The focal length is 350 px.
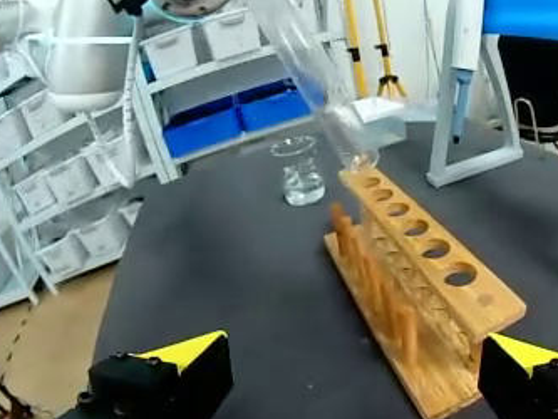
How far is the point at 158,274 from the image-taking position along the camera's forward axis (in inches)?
18.10

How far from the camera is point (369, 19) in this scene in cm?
213.9

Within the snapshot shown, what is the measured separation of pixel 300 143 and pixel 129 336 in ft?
1.114

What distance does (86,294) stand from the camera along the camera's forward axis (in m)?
1.995

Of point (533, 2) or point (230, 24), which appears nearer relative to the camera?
point (533, 2)

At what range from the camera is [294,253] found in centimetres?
40.9

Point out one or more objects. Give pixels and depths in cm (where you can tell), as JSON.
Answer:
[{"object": "pipette", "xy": [459, 42], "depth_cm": 31.5}, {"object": "glass beaker", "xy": [302, 173]}]

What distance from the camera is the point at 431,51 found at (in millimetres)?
2317

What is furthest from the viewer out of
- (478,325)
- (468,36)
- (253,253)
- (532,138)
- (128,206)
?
(128,206)

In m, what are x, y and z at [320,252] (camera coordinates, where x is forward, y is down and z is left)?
(0.397, 0.048, -0.047)

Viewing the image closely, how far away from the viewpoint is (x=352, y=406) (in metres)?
0.222

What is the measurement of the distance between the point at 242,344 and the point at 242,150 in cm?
192.9

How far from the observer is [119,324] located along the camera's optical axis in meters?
0.387

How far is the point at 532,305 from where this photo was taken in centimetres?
23.2

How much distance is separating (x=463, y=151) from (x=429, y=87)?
7.475 feet

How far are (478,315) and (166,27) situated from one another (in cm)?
227.4

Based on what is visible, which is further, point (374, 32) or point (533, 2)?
point (374, 32)

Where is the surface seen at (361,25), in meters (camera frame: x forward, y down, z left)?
(2.152, -1.266, -0.508)
